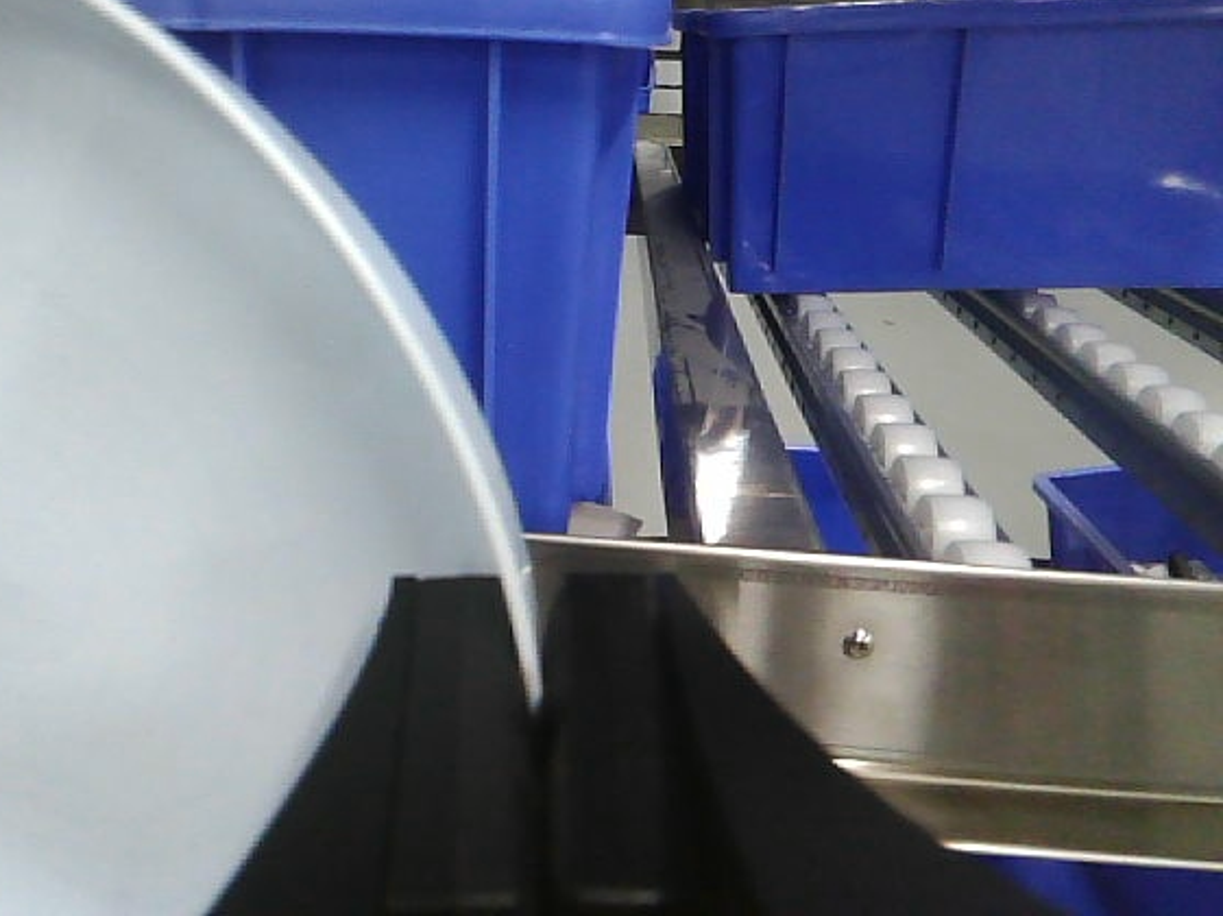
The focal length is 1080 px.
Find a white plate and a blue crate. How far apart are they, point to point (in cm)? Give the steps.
White plate: pixel (155, 419), depth ≈ 13.8 cm
Blue crate: pixel (1045, 153), depth ≈ 65.9 cm
Difference across the image ≈ 38.3 cm
Depth difference = 65.9 - 13.8 = 52.1 cm
Straight-line distance = √(difference across the image² + depth difference²) = √(38.3² + 52.1²) = 64.7 cm
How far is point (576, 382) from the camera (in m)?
0.320
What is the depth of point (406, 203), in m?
0.291
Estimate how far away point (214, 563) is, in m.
0.141
